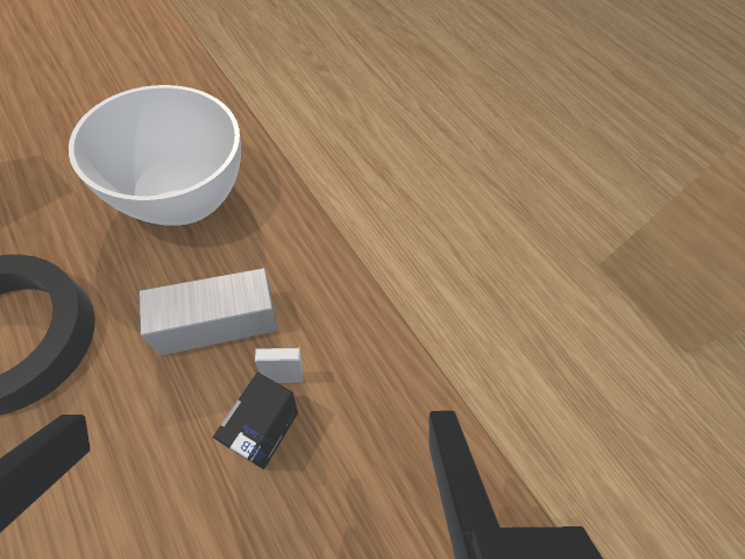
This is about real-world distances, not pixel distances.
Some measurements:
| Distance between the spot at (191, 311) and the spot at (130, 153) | 17 cm |
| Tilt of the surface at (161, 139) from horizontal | 63° |
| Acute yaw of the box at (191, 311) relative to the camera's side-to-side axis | 16° |
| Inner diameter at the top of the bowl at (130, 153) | 11 cm |
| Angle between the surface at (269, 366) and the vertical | 1° |
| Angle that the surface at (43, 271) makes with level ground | 0° |
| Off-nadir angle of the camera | 29° |
